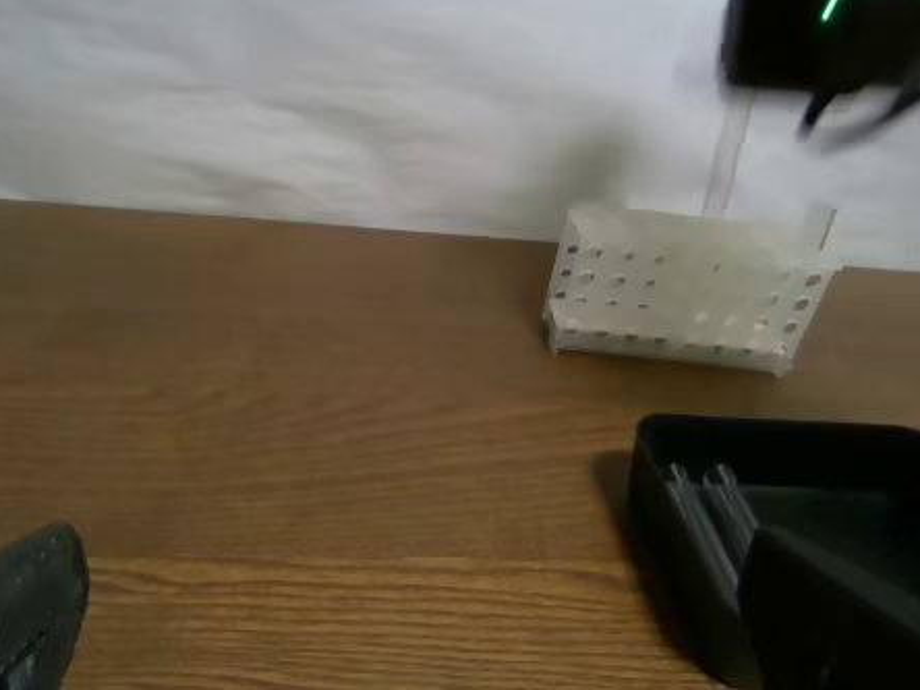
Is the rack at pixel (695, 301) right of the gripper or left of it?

right

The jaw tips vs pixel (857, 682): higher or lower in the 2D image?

higher

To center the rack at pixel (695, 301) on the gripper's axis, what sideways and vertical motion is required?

right 19.5 cm / down 12.8 cm

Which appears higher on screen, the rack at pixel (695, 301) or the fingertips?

the rack at pixel (695, 301)

